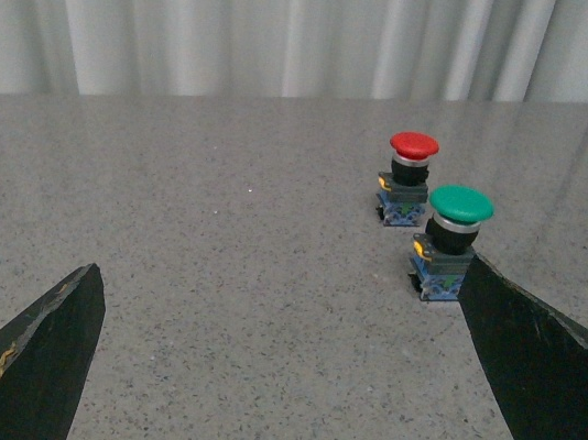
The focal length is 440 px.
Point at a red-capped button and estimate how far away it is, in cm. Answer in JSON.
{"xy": [413, 145], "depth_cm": 35.0}
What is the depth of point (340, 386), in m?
0.245
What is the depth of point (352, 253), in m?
0.347
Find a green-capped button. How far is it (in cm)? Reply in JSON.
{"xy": [461, 204], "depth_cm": 27.3}
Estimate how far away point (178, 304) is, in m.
0.298
